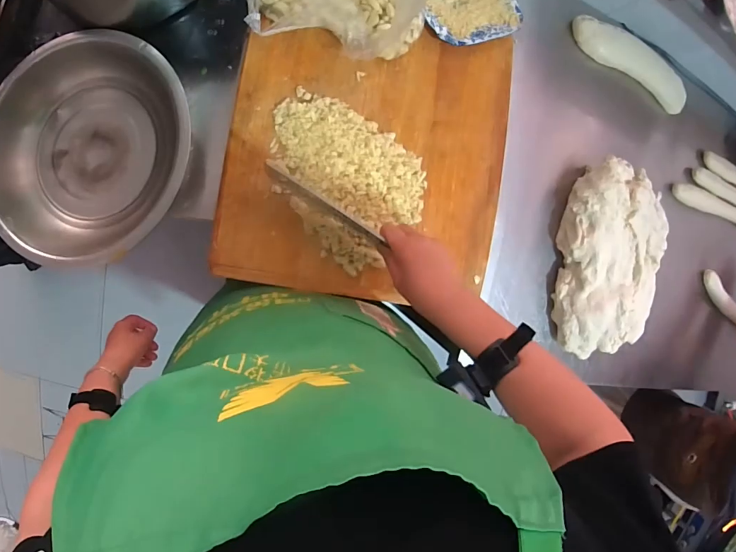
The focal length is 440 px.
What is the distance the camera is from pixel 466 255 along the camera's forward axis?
69.4 centimetres

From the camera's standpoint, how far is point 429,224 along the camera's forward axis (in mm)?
671

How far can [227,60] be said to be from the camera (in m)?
0.581

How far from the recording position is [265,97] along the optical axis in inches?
23.22

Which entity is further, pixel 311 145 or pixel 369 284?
pixel 369 284

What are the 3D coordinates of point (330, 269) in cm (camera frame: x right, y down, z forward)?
(-5.4, -1.0, 64.0)

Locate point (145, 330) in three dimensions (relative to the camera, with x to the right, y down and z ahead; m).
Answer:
(-0.337, 0.082, 0.597)

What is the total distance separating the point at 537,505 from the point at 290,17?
617 millimetres

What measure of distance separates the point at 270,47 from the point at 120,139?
0.266m

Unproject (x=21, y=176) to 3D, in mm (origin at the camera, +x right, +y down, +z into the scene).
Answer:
(-506, -156, 484)

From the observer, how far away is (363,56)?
0.556m

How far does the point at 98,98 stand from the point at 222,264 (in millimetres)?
327

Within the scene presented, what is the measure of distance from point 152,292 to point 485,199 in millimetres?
1056

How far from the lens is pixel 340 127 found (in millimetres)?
605

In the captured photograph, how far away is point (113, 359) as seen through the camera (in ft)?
1.631

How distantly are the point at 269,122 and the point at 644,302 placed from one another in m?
0.739

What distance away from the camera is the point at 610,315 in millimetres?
706

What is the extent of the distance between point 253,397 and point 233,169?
0.457m

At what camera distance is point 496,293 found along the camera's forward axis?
0.763m
